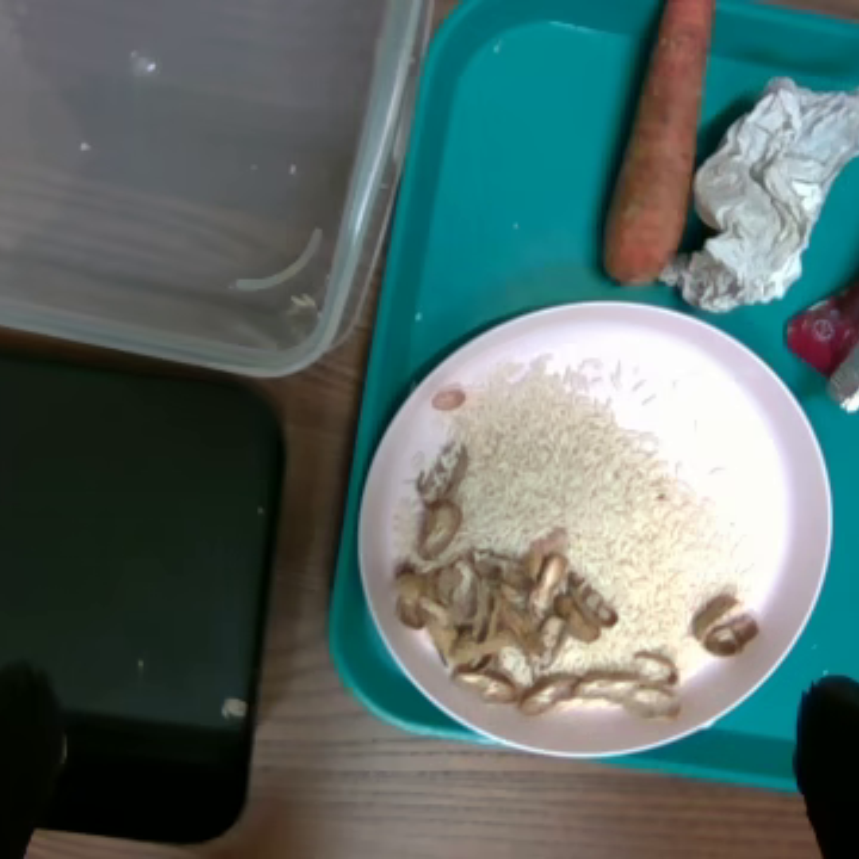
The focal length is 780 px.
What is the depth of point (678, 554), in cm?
31.9
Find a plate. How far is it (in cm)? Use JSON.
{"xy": [693, 392], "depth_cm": 30.7}
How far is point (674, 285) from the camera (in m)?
0.297
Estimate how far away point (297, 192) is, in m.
0.294
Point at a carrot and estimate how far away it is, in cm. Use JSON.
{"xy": [650, 204], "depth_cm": 27.4}
